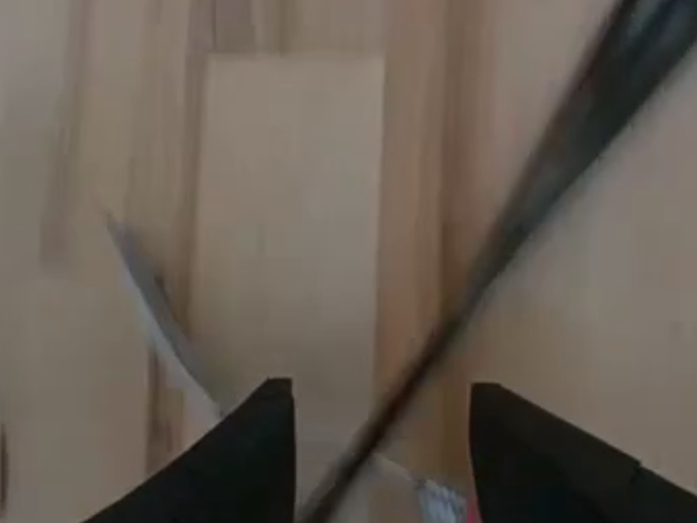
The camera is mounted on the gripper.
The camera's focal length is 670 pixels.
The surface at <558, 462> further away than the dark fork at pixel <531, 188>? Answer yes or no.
no
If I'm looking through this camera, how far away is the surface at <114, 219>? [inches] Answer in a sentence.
From the viewpoint of this photo, the surface at <114, 219> is 6.1 in away.
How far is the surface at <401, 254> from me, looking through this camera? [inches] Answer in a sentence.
The distance from the camera to the surface at <401, 254> is 5.7 in.
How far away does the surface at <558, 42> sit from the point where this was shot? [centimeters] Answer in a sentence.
From the lens, the surface at <558, 42> is about 14.4 cm away.
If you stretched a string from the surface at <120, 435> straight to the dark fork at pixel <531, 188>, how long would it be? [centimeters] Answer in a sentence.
Measured in 3D, the distance from the surface at <120, 435> to the dark fork at pixel <531, 188> is 10.8 cm.
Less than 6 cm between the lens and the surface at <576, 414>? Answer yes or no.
no
